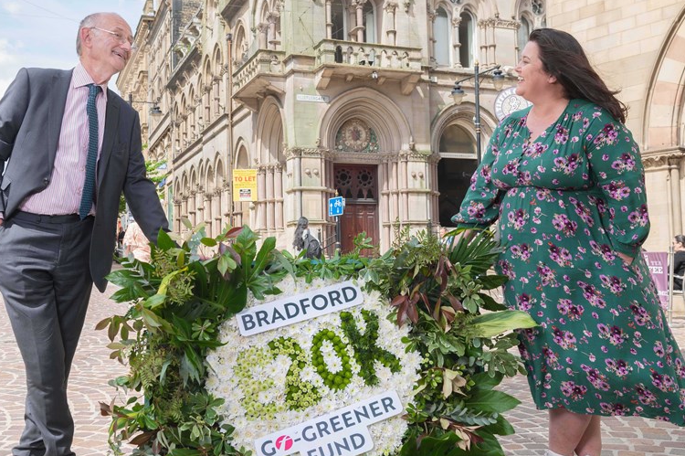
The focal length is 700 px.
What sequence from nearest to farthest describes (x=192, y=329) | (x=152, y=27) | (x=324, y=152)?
(x=192, y=329), (x=324, y=152), (x=152, y=27)

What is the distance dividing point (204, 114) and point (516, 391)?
36.7 m

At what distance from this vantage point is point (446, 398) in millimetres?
3371

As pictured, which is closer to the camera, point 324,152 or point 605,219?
point 605,219

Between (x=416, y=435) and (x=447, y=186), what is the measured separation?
29693mm

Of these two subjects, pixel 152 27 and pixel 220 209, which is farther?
pixel 152 27

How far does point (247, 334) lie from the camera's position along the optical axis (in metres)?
3.27

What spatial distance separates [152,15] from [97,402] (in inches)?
2623

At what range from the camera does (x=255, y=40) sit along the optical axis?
31002mm

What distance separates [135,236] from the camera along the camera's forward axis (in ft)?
23.1

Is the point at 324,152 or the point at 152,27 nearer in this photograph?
the point at 324,152

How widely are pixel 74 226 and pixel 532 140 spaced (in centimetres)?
237

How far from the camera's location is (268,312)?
3.32m

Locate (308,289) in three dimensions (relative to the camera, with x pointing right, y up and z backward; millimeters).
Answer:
(-168, -299, -3400)

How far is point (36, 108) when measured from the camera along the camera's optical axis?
3.50 metres

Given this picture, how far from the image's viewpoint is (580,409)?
10.9 feet

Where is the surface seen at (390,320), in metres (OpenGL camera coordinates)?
(0.24, -0.46, -3.44)

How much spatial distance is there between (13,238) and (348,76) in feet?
83.1

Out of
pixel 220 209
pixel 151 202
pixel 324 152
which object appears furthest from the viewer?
pixel 220 209

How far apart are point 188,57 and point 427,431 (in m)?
43.5

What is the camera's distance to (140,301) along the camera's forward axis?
2995mm

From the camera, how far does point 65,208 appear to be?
11.4ft

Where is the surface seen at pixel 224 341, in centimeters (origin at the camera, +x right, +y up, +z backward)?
(-55, -53, -324)
